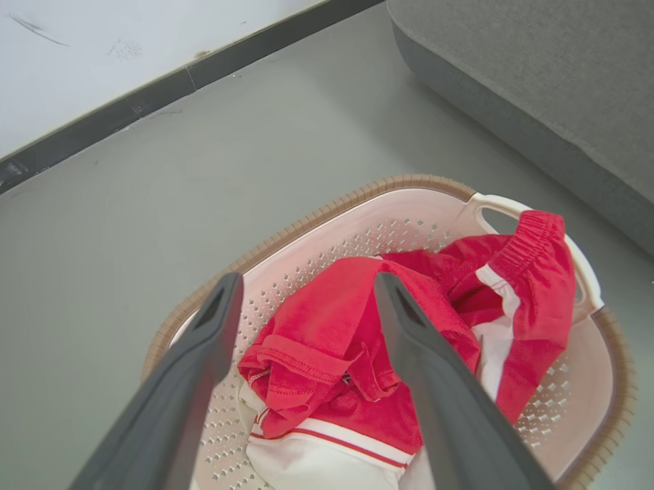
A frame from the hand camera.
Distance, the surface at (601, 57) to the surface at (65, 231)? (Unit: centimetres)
Roughly 69.5 cm.
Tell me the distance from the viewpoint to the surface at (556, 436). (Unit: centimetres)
Roughly 23.4 cm.
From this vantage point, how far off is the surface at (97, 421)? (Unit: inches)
Roughly 15.2 in.
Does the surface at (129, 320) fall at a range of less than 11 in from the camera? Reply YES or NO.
NO.
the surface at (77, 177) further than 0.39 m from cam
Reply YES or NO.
YES.
